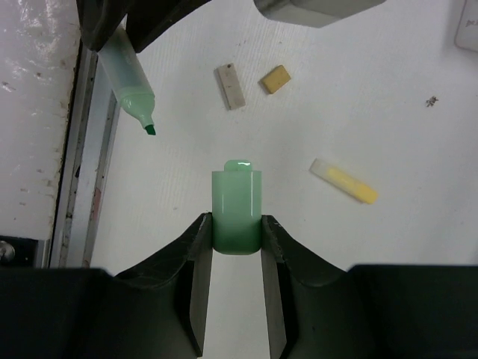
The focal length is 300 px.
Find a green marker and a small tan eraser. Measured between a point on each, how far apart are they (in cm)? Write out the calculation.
Green marker: at (131, 87), depth ≈ 18.1 cm
Small tan eraser: at (278, 78), depth ≈ 37.5 cm
Difference across the image ≈ 13.8 cm
Depth difference = 37.5 - 18.1 = 19.4 cm
Total distance = sqrt(difference across the image^2 + depth difference^2) = sqrt(13.8^2 + 19.4^2) = 23.8 cm
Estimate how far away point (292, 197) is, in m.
0.435
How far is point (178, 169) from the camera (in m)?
0.386
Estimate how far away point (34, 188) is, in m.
0.350
